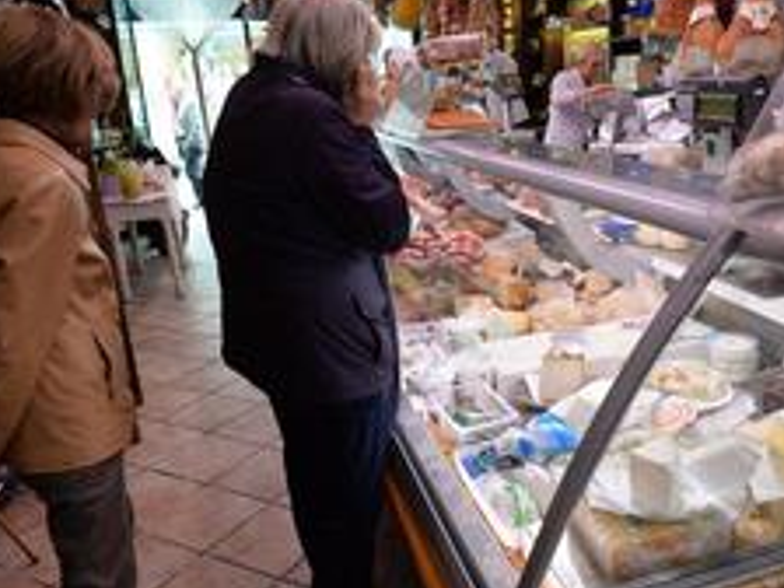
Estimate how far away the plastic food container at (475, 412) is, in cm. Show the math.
Opposite edges: (449, 386), (497, 434)
True size ≈ 19.8 cm
Size in pixels = √((497 − 449)² + (434 − 386)²) = 68 px
Focal length ≈ 820 px
Distance = focal length × true size / size in pixels = 820 × 19.8 / 68 = 238.8 cm
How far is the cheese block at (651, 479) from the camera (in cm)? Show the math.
Opposite edges: (651, 440), (658, 519)
True size ≈ 15.4 cm
Size in pixels = √((658 − 651)² + (519 − 440)²) = 79 px
Distance = focal length × true size / size in pixels = 820 × 15.4 / 79 = 159.8 cm
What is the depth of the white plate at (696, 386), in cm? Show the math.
Opposite edges: (655, 366), (730, 400)
True size ≈ 18.0 cm
Size in pixels = √((730 − 655)² + (400 − 366)²) = 82 px
Distance = focal length × true size / size in pixels = 820 × 18.0 / 82 = 180.0 cm
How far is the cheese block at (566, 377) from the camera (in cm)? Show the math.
Opposite edges: (553, 348), (553, 404)
True size ≈ 15.5 cm
Size in pixels = 404 − 348 = 56 px
Distance = focal length × true size / size in pixels = 820 × 15.5 / 56 = 227.0 cm
